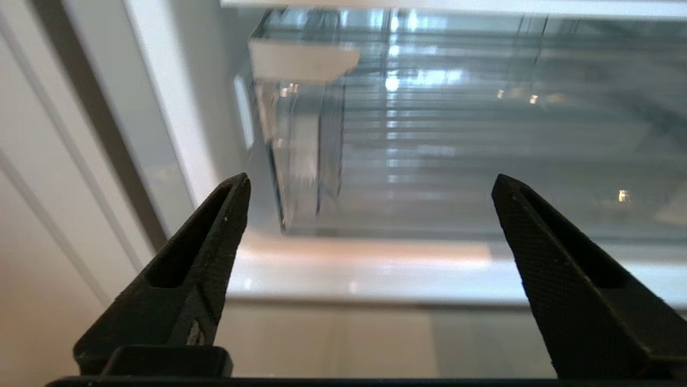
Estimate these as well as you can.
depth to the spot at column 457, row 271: 26.7 cm.
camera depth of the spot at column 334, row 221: 26.1 cm.
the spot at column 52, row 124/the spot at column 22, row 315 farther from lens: The spot at column 22, row 315.
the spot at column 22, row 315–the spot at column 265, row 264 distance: 27.3 cm.
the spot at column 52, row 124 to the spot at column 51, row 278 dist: 16.7 cm.
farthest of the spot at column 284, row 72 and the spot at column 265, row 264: The spot at column 265, row 264.
